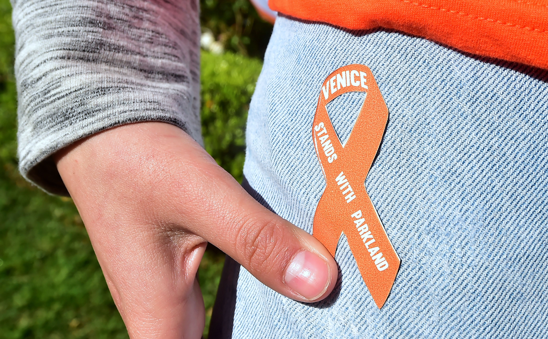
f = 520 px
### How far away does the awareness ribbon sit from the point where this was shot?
7.1 inches

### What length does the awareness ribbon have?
3.3 inches

